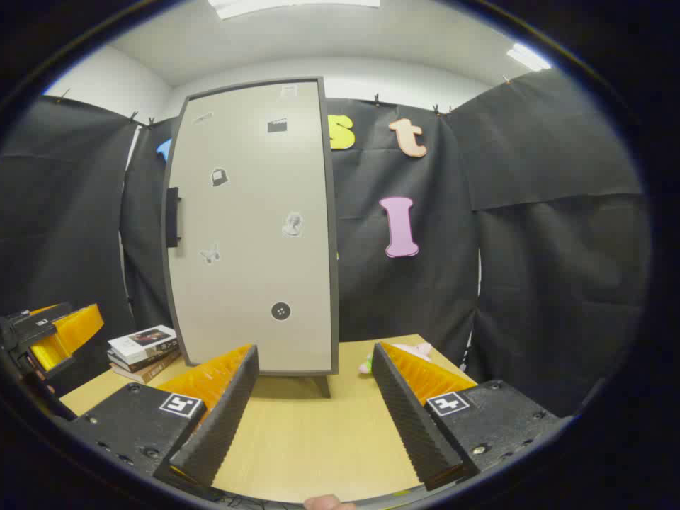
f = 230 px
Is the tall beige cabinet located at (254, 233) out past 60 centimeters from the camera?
No.
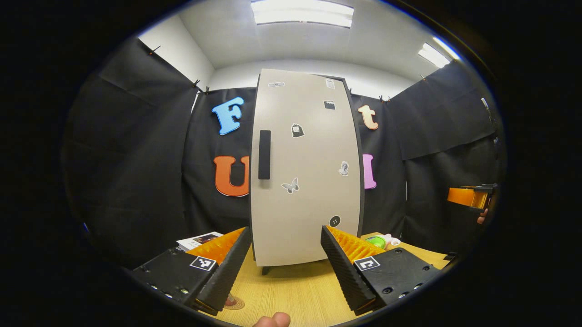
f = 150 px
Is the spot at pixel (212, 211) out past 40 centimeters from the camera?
Yes.
